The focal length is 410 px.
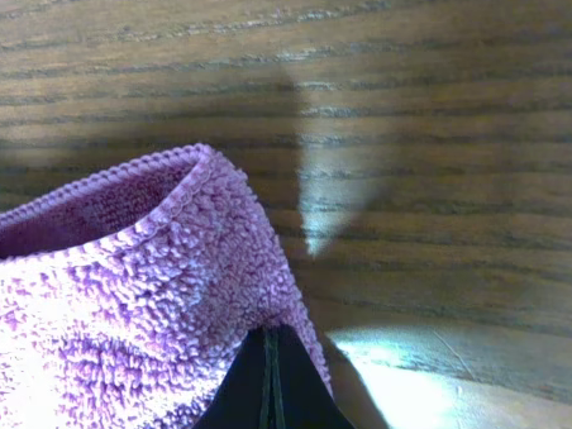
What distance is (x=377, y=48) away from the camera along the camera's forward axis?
77 millimetres

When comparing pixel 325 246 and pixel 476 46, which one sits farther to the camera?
pixel 325 246

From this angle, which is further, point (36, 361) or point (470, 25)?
point (36, 361)

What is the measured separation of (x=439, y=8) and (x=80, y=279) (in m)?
0.085

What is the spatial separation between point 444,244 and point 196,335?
54 mm

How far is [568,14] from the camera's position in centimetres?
6.7

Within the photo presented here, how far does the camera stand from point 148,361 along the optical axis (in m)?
0.090

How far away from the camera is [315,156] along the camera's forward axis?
0.087 metres

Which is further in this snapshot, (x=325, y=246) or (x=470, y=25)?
(x=325, y=246)

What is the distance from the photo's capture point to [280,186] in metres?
0.092

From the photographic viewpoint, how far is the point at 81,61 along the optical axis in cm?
9.8

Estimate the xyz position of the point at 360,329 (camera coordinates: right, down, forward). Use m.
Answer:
(0.017, 0.027, 0.096)

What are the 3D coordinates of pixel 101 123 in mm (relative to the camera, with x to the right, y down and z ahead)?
(-47, -23, 101)

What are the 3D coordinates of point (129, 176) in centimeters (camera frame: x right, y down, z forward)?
(-3.6, -0.9, 9.3)

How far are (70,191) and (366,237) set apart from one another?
2.73 inches

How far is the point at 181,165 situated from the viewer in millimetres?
91

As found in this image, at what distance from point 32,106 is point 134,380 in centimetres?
7.7

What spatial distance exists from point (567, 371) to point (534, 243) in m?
0.028

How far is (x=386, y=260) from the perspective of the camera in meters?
0.089

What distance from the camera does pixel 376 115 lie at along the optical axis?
0.265ft

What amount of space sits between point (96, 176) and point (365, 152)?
6.1cm
